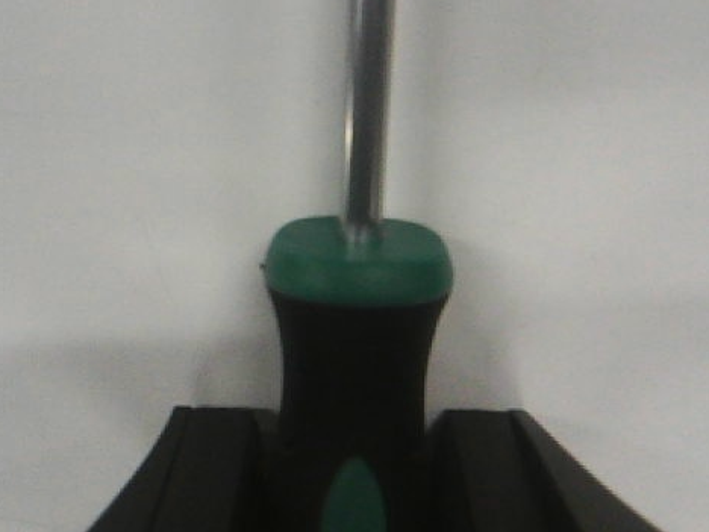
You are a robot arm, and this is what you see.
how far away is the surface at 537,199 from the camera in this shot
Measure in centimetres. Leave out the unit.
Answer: 11.9
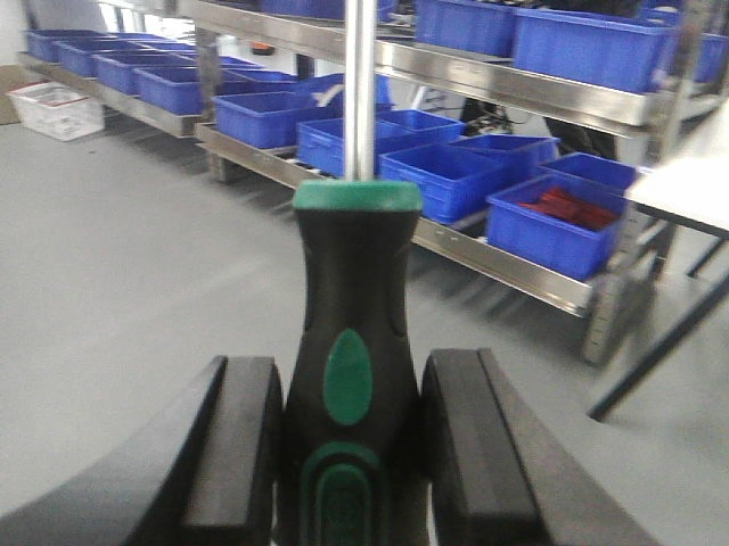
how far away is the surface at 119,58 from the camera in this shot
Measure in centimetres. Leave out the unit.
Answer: 314.3
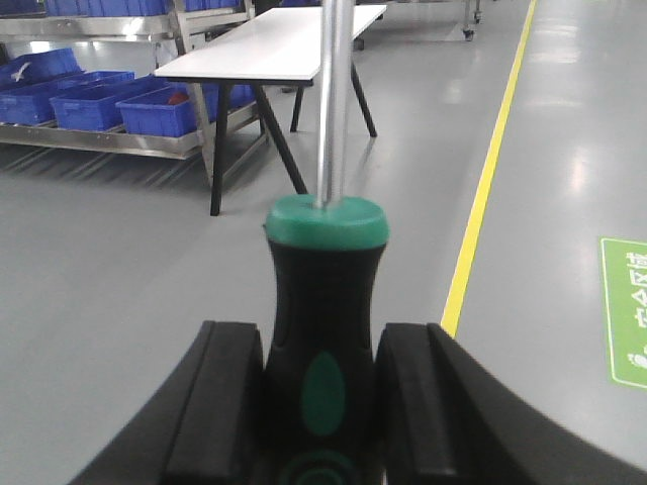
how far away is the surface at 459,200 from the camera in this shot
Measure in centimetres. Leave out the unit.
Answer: 228.3
